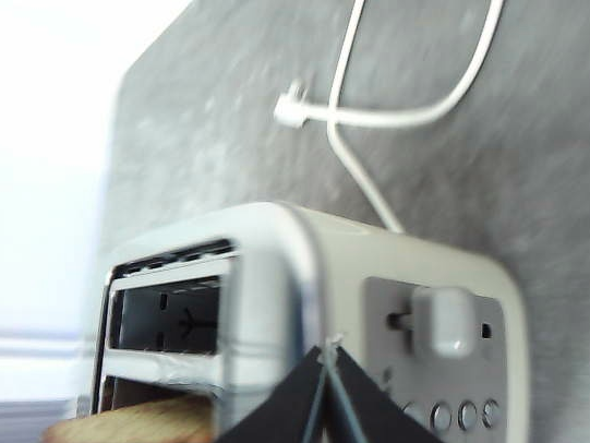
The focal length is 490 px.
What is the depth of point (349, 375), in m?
0.109
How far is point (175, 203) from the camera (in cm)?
73.7
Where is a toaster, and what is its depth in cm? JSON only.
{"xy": [267, 294], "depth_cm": 19.4}
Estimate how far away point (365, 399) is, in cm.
9.8
